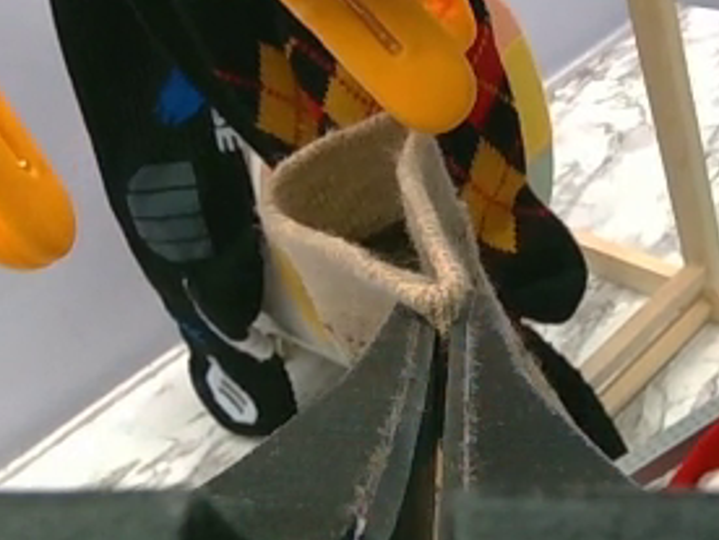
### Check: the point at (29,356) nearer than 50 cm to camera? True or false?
False

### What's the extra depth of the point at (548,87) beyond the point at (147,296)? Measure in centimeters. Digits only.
14.0

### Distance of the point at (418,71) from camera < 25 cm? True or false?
True

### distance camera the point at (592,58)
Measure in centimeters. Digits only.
96.2

